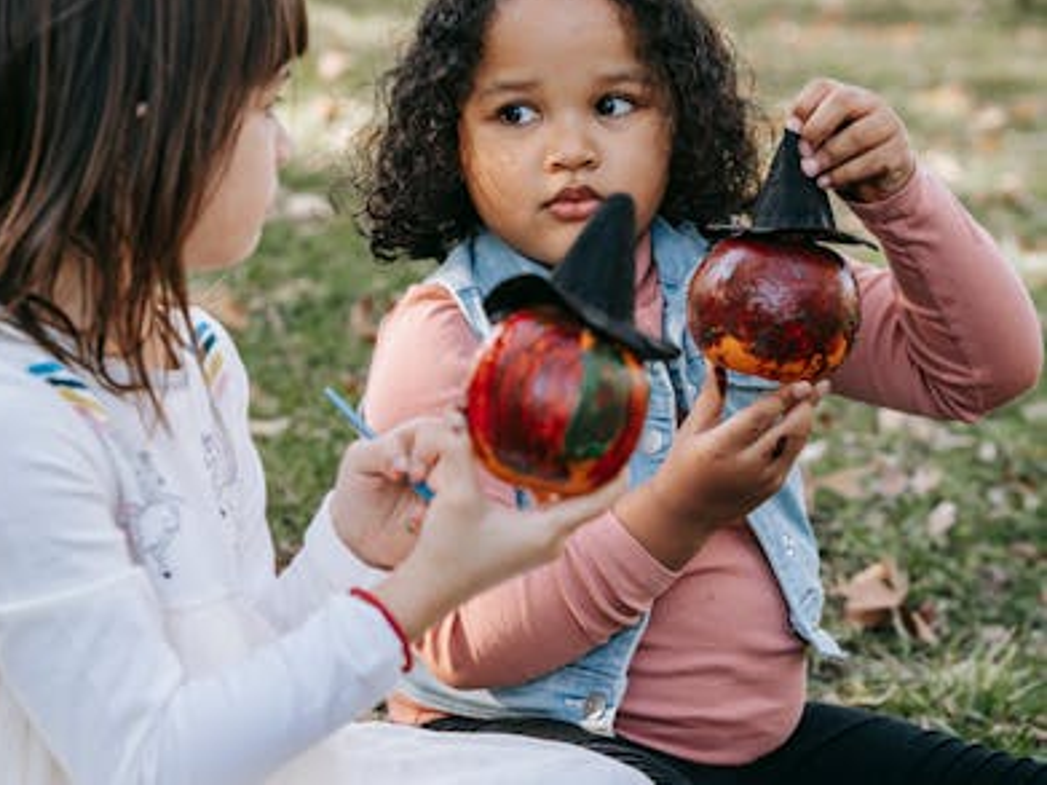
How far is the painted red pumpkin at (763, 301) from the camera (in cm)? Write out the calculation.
Opposite edges: (687, 310), (860, 310)
True size ≈ 20.3 cm
Apparent size = 860 − 687 = 173 px
Focal length ≈ 1800 px
Depth = focal length × true size ÷ apparent size = 1800 × 20.3 ÷ 173 = 211.2 cm
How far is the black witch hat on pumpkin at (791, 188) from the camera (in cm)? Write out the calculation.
Opposite edges: (709, 237), (862, 237)
True size ≈ 18.2 cm
Apparent size = 862 − 709 = 153 px
Depth = focal length × true size ÷ apparent size = 1800 × 18.2 ÷ 153 = 214.1 cm
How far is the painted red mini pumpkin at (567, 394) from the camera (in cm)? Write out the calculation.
Opposite edges: (473, 366), (636, 447)
True size ≈ 17.3 cm
Apparent size = √((636 − 473)² + (447 − 366)²) = 182 px
Depth = focal length × true size ÷ apparent size = 1800 × 17.3 ÷ 182 = 171.1 cm
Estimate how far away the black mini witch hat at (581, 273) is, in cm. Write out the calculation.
Opposite edges: (483, 300), (679, 352)
True size ≈ 19.0 cm
Apparent size = √((679 − 483)² + (352 − 300)²) = 203 px
Depth = focal length × true size ÷ apparent size = 1800 × 19.0 ÷ 203 = 168.5 cm
